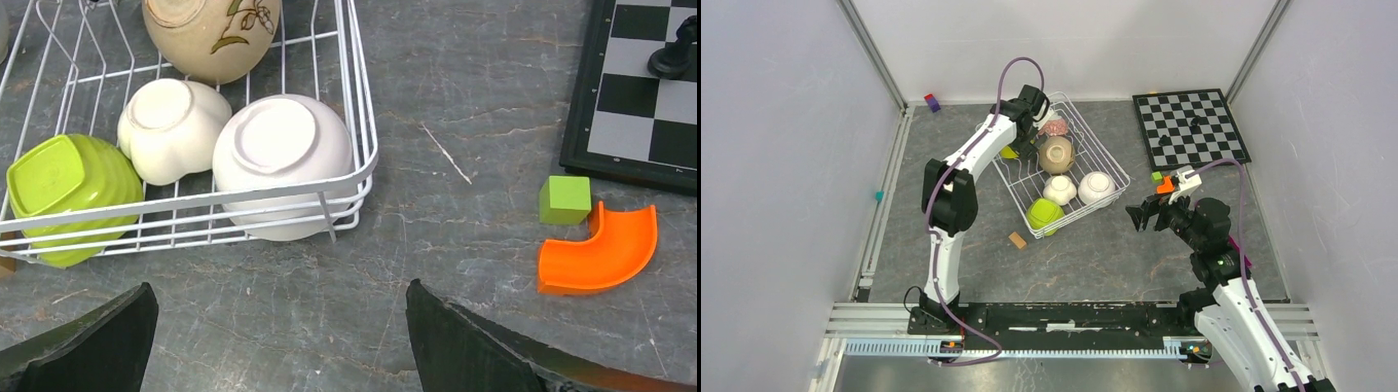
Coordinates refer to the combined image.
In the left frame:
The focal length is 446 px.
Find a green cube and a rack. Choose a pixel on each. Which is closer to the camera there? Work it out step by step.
Green cube: pixel (564, 199), depth ≈ 29.0 cm
Rack: pixel (159, 206), depth ≈ 24.7 cm
Comparison: 24.7 < 29.0
Closer to the camera: rack
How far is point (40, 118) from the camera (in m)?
0.469
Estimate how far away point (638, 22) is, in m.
0.336
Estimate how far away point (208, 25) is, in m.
0.333
